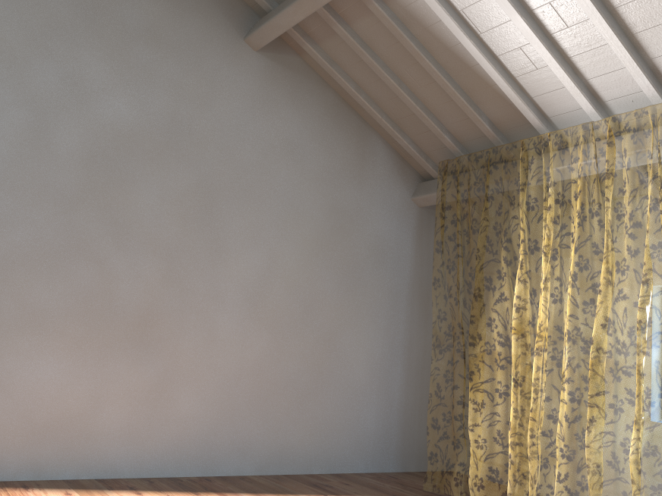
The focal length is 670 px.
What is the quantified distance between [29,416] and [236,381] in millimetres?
1394

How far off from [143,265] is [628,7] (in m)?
3.40

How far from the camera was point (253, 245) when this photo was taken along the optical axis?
511 cm

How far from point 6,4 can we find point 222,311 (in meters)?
2.45

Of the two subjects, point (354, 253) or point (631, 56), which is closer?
point (631, 56)

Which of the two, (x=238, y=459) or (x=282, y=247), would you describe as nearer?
(x=238, y=459)

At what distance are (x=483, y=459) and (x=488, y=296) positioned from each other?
11.5ft

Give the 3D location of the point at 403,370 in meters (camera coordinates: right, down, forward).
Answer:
(0.63, 1.06, 5.82)

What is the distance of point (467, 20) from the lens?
4.31 meters

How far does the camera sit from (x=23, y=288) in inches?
165

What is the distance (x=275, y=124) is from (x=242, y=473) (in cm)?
265

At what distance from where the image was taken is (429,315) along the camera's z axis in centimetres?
603

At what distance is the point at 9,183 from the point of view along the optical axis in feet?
13.8

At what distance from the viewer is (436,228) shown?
1594 centimetres

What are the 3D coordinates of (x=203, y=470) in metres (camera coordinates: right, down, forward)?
(-0.90, 1.56, 4.75)

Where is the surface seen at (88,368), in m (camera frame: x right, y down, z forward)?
(-1.56, 0.77, 4.38)

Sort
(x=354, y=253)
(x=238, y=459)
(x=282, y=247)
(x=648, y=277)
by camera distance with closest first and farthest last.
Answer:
(x=238, y=459)
(x=282, y=247)
(x=354, y=253)
(x=648, y=277)

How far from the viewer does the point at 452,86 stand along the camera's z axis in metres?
4.83

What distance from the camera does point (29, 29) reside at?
4.34 meters

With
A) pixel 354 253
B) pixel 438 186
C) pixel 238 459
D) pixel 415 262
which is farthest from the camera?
pixel 438 186

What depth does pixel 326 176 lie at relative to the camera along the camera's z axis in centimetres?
553

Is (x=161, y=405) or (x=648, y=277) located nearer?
(x=161, y=405)

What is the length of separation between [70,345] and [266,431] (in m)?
1.57
